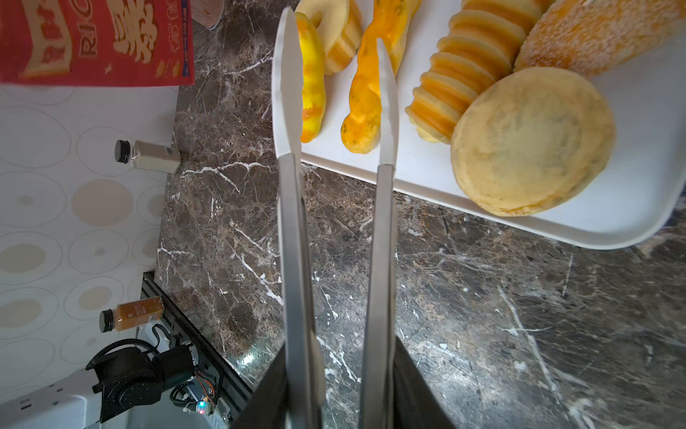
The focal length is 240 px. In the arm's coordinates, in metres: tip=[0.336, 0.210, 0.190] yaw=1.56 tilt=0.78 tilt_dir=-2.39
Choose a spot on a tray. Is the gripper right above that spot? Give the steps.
Tray: pixel (556, 229)
Going straight down, the gripper lands at: (439, 276)
Offset right in the picture ≈ 0.092 m
Offset up in the picture ≈ 0.044 m
Picture right, in the arm's axes = (cos(yaw), sin(yaw)) = (cos(1.56), sin(1.56)) = (0.011, 1.000)
Picture up, in the arm's axes = (-sin(yaw), cos(yaw)) = (-1.000, 0.011)
Move = offset right × picture right + offset up × picture up = 0.092 × (0.011, 1.000) + 0.044 × (-1.000, 0.011) = (-0.043, 0.092) m
Target = tip + move = (0.336, 0.210) + (-0.043, 0.092) = (0.293, 0.302) m
Length of the move = √((-0.043)² + 0.092²) = 0.102 m
Lined up (within 0.02 m)? 0.102 ≥ 0.02, so no
